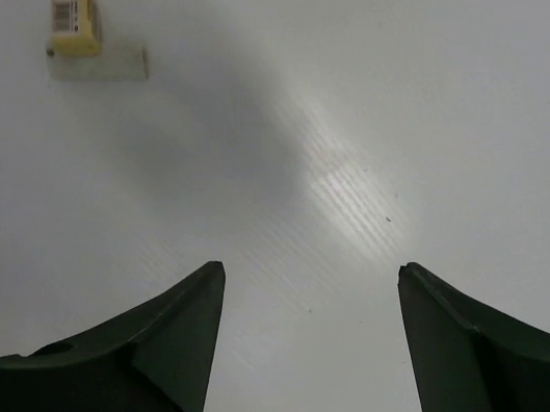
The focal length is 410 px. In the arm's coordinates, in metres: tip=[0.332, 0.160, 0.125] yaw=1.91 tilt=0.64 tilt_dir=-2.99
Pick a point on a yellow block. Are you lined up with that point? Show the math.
Yellow block: at (73, 25)
Going straight down, the gripper lands at: (284, 195)
Error right in the picture ≈ -0.117 m
Error up in the picture ≈ 0.104 m
Picture right, in the arm's axes = (cos(yaw), sin(yaw)) = (cos(1.91), sin(1.91)) = (-0.333, 0.943)
Picture up, in the arm's axes = (-sin(yaw), cos(yaw)) = (-0.943, -0.333)
Move = error right × picture right + error up × picture up = -0.117 × (-0.333, 0.943) + 0.104 × (-0.943, -0.333) = (-0.059, -0.145) m
New position = tip + move = (0.332, 0.160) + (-0.059, -0.145) = (0.273, 0.015) m
Length of the move = √((-0.059)² + (-0.145)²) = 0.157 m
Lined up (within 0.02 m)? 0.157 ≥ 0.02, so no
